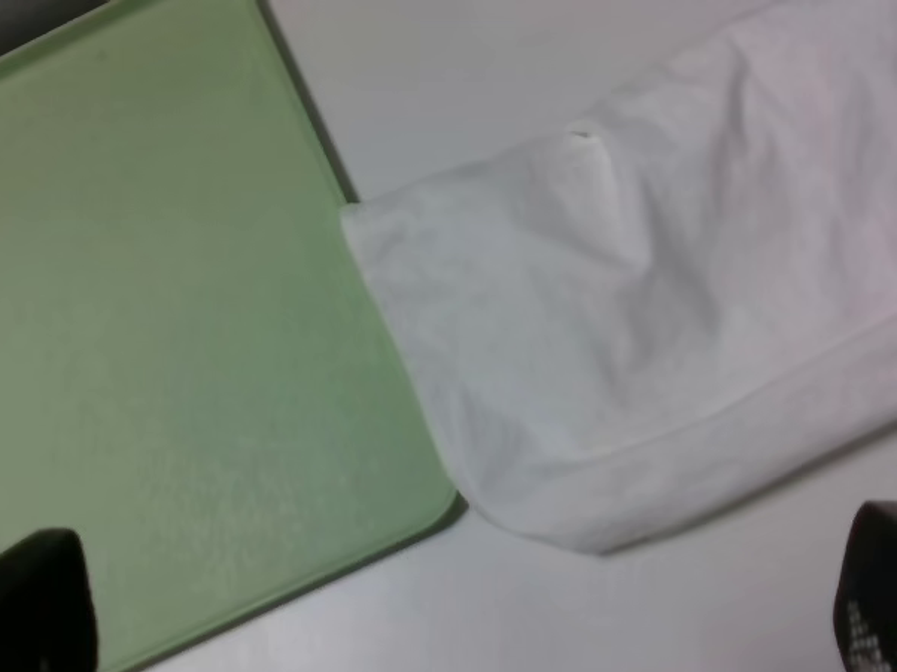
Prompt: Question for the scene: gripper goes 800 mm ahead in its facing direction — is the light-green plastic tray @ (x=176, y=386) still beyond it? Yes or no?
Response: No

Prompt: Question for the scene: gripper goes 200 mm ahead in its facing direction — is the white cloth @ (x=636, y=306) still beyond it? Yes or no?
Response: Yes

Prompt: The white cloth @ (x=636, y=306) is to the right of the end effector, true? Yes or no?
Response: Yes

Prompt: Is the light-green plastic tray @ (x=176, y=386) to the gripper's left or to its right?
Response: Going by the photo, left.

